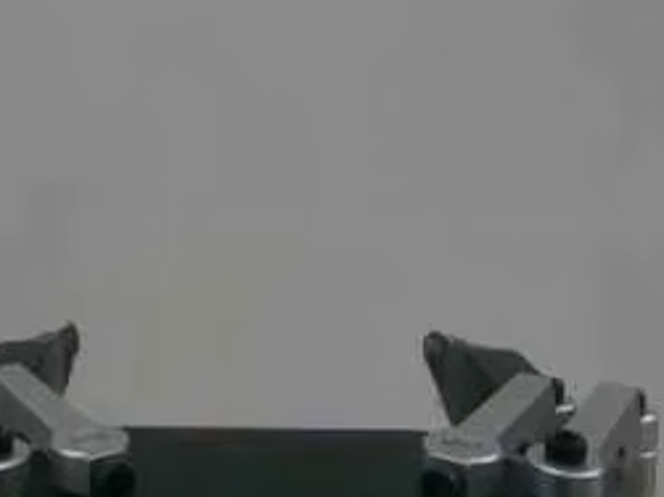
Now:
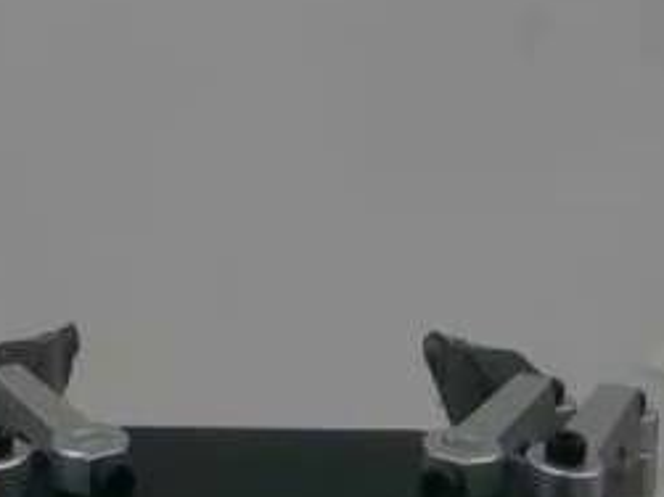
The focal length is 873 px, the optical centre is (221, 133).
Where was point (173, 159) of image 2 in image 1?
[246, 169]
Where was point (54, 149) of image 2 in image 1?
[130, 156]
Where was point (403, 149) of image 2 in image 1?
[476, 163]
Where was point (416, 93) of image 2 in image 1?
[490, 107]
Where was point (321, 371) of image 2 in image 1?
[389, 382]
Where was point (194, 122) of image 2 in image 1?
[267, 133]
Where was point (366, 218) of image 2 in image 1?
[437, 230]
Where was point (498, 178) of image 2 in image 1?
[572, 194]
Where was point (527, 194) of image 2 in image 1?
[602, 210]
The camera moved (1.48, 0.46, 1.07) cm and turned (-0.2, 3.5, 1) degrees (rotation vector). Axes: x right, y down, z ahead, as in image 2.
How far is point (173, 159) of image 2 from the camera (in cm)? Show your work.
Same point in image 1: (246, 169)
Lens distortion: small
Corrected for the turn = (246, 169) rotated by (0.2, -3.5, -1) degrees = (193, 166)
Shift in x = 193 - 173 = 20 px
Pixels from centre = 193 - 221 = -28 px
Depth = (focal length × move right - pixels from centre × move ahead) / shift = (873 × 1.48 - (-28) × 1.07) / 20 = (1292.04 - (-29.96)) / 20 = 1322 / 20 = 66.1 cm
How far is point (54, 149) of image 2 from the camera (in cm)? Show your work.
Same point in image 1: (130, 156)
Lens distortion: small
Corrected for the turn = (130, 156) rotated by (0.2, -3.5, -1) degrees = (76, 155)
Shift in x = 76 - 54 = 22 px
Pixels from centre = 76 - 221 = -145 px
Depth = (focal length × move right - pixels from centre × move ahead) / shift = (873 × 1.48 - (-145) × 1.07) / 22 = (1292.04 - (-155.15)) / 22 = 1447.19 / 22 = 65.8 cm
